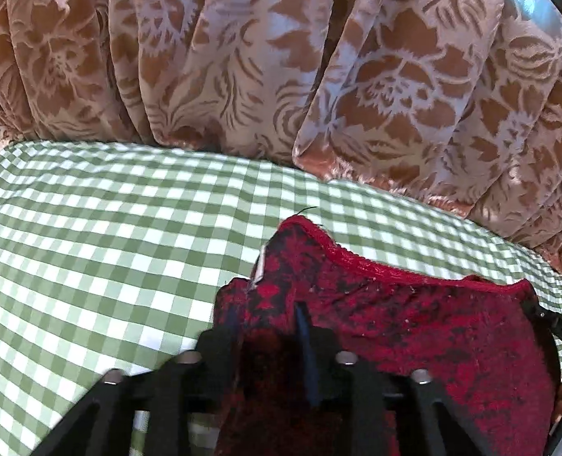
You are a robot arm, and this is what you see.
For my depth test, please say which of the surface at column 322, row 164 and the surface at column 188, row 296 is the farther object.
surface at column 322, row 164
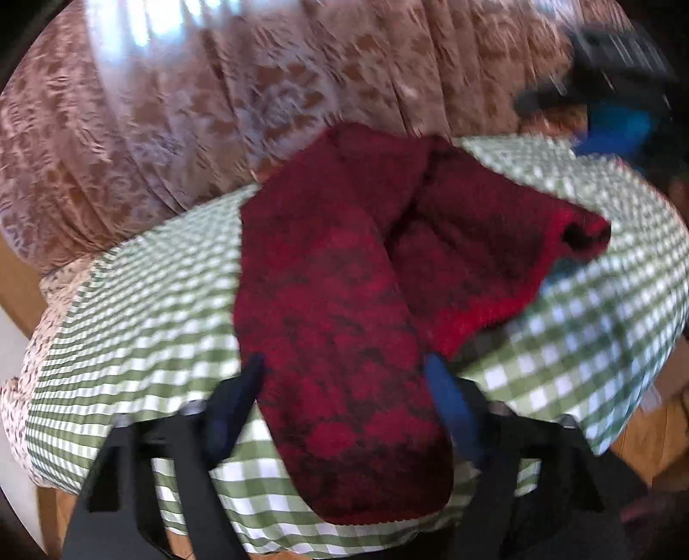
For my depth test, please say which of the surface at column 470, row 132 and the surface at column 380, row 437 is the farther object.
surface at column 470, row 132
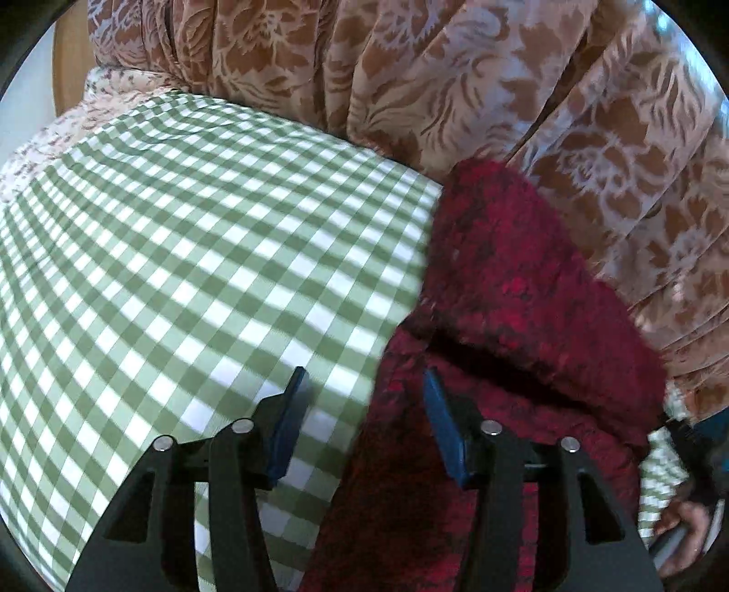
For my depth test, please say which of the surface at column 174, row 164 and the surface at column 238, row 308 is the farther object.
surface at column 174, row 164
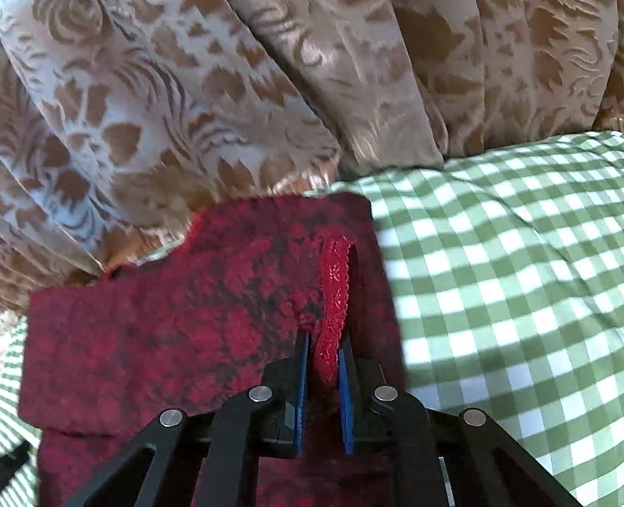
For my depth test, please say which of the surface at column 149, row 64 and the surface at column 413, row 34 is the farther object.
surface at column 149, row 64
